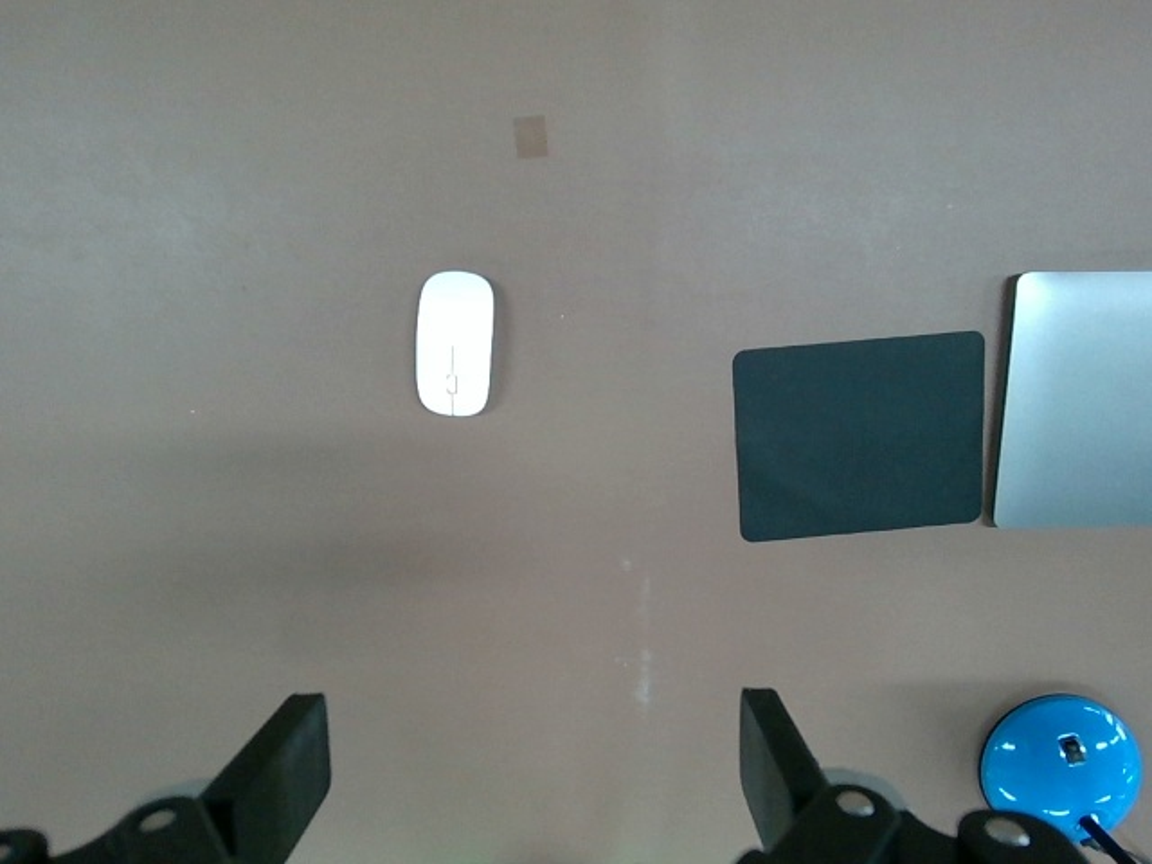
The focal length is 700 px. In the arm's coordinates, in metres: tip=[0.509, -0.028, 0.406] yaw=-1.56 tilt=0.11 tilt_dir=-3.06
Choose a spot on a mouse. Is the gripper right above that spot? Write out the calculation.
Mouse: pixel (458, 305)
Where the gripper would land: (564, 416)
Error right in the image: about -0.080 m
Error up in the image: about 0.091 m
Image right, in the arm's axes = (cos(yaw), sin(yaw)) = (cos(-1.56), sin(-1.56)) = (0.011, -1.000)
Image up, in the arm's axes = (-sin(yaw), cos(yaw)) = (1.000, 0.011)
Move = error right * image right + error up * image up = -0.080 * (0.011, -1.000) + 0.091 * (1.000, 0.011) = (0.090, 0.081) m
Target = tip + move = (0.509, -0.028) + (0.090, 0.081) = (0.599, 0.053) m
Length of the move = sqrt(0.090^2 + 0.081^2) = 0.121 m
Lined up (within 0.02 m)? 0.121 >= 0.02, so no
